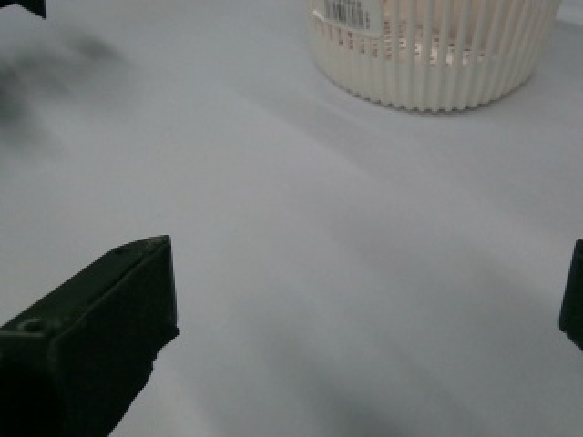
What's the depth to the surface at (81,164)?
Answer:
Roughly 25cm
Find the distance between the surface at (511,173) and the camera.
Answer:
Roughly 18cm
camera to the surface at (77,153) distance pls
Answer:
Roughly 26cm
